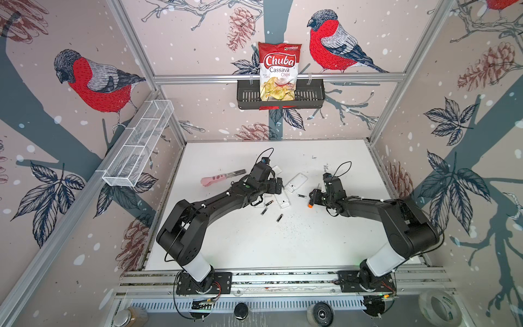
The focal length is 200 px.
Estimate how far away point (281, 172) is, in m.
1.07
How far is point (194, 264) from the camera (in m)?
0.55
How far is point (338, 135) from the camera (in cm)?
126.7
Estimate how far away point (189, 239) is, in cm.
44.9
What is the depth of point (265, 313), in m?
0.69
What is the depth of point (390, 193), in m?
1.02
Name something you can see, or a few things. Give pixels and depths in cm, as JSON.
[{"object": "clear tape roll", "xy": [438, 308], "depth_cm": 71.1}, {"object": "Chuba cassava chips bag", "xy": [278, 76], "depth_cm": 86.2}, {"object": "white wire mesh basket", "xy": [137, 142], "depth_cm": 80.0}, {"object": "aluminium base rail", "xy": [142, 283], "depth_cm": 75.9}, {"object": "metal lidded jar", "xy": [131, 316], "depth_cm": 60.8}]
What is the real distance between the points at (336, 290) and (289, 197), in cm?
41.4
